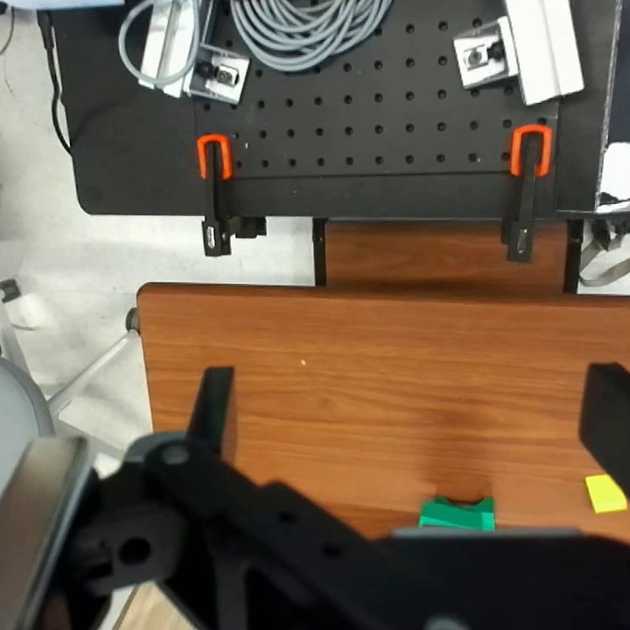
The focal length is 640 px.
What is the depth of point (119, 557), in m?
0.11
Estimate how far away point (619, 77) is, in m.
0.49
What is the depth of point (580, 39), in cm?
48.4
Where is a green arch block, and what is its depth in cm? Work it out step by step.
Location: (458, 515)
Opposite edges: (421, 512), (494, 514)
Size in pixels = √((494 − 421)² + (514 − 512)²) = 73 px
Real size ≈ 7.5 cm
Depth = focal length × real size ÷ size in pixels = 640 × 7.5 ÷ 73 = 65.8 cm
